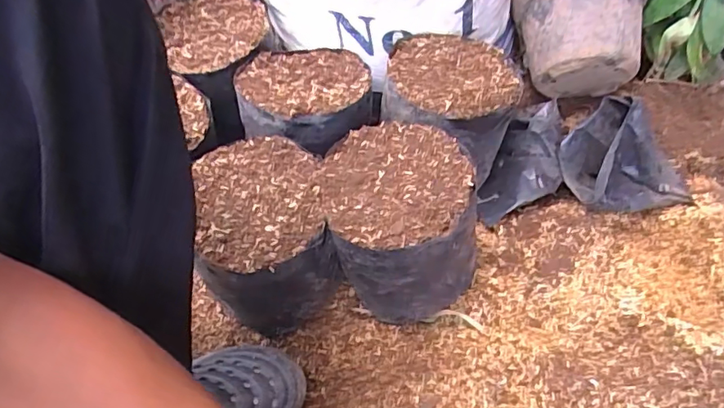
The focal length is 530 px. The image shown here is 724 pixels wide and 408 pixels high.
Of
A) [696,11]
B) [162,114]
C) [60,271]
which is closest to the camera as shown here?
[60,271]

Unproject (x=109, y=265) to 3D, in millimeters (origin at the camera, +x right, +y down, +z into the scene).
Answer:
(-143, 35, 313)

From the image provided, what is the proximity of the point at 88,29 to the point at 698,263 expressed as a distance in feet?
2.115

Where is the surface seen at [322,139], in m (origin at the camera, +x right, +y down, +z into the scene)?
(-0.041, -0.070, 0.579)

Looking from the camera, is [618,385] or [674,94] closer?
[618,385]

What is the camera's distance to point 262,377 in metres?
0.533

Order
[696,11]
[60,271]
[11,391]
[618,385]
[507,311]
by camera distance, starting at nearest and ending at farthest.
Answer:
[11,391] → [60,271] → [618,385] → [507,311] → [696,11]

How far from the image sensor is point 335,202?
0.519m

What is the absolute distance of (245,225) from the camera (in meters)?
0.515

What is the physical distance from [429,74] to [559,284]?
0.283 m

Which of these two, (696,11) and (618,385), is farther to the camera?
(696,11)

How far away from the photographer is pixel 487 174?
2.215ft

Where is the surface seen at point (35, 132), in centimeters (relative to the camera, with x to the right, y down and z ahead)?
(-15.0, -3.3, 25.8)

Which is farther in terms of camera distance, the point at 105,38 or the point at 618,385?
the point at 618,385

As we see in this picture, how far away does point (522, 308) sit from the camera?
0.579 metres

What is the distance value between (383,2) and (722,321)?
515 millimetres

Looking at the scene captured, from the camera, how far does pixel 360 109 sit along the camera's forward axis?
23.35 inches

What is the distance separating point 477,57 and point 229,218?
347 mm

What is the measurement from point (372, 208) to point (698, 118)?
1.811 feet

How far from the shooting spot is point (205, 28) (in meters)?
0.702

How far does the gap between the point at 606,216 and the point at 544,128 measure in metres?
0.135

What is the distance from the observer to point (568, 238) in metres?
0.613

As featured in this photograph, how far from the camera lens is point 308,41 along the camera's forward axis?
0.717 meters
